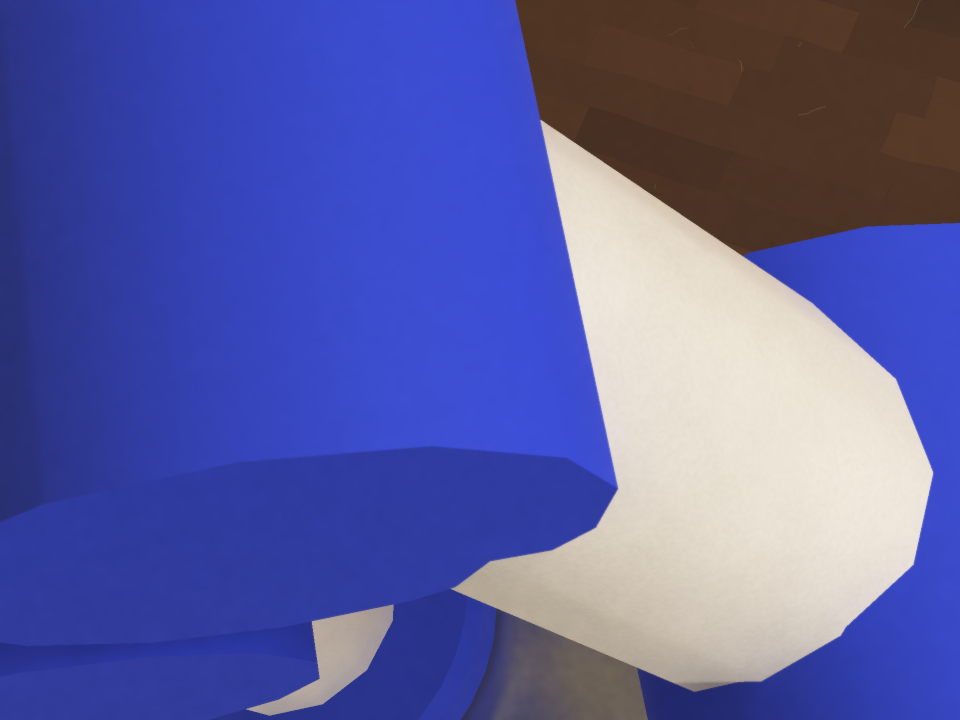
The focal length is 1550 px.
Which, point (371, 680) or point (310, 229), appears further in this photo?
point (371, 680)

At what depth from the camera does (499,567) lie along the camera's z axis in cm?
21.6

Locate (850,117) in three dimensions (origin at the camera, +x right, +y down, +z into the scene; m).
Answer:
(0.118, -0.077, 0.494)

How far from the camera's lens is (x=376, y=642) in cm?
42.4

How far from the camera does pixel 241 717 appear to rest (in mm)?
428

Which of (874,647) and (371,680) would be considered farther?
(371,680)

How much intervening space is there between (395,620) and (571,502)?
0.249 m

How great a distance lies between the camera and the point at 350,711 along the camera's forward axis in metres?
0.424

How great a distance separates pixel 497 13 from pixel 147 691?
13.6 centimetres

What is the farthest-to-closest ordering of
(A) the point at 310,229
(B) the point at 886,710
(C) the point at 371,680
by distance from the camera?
(C) the point at 371,680
(B) the point at 886,710
(A) the point at 310,229

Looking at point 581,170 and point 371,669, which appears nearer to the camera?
point 581,170

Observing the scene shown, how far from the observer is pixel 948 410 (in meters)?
0.251

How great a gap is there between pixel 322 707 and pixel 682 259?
9.61 inches

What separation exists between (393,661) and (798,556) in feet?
0.707

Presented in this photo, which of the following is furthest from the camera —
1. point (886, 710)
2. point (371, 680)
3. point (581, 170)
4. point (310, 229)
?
point (371, 680)

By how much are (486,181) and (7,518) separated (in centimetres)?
6.4

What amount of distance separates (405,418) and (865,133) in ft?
1.207

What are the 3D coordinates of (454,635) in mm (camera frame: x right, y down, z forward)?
(-7, 76, 426)

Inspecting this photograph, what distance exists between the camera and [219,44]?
166mm

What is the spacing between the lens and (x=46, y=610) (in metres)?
0.195

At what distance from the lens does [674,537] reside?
0.218 metres

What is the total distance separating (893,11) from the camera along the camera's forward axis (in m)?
0.503

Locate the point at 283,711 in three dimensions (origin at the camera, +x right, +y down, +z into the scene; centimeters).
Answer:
(-5.4, 9.6, 42.5)
